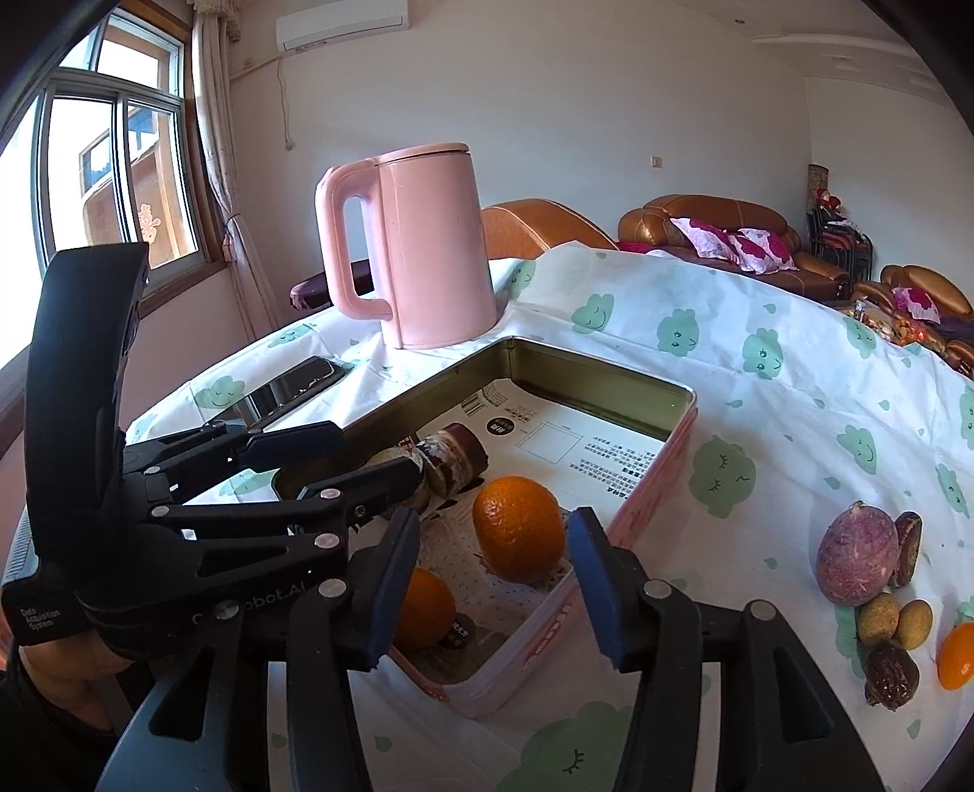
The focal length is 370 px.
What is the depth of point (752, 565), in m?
0.14
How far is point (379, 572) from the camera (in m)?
0.08
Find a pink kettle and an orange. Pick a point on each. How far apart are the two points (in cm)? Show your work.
Pink kettle: at (420, 205), depth ≈ 31.3 cm
Orange: at (518, 526), depth ≈ 14.2 cm
Offset across the image ≈ 26.0 cm
Depth offset = 31.3 − 14.2 = 17.1 cm
Distance = √(offset across the image² + depth offset²) = √(26.0² + 17.1²) = 31.1 cm
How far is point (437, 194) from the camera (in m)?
0.31
